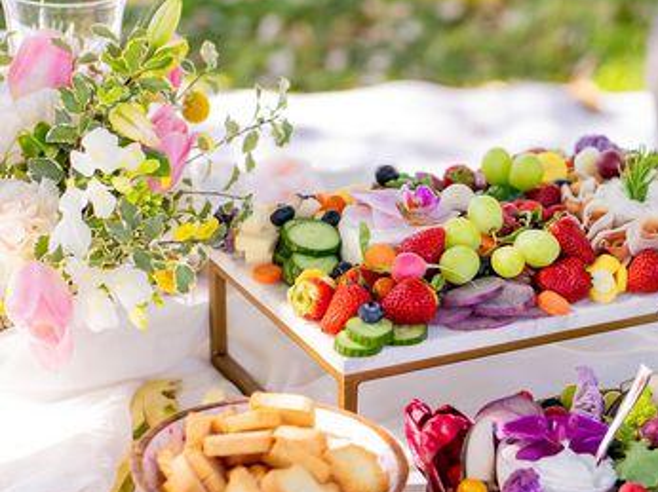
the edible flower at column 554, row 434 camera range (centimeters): 153
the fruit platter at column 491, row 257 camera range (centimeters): 169
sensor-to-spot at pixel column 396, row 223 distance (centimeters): 173
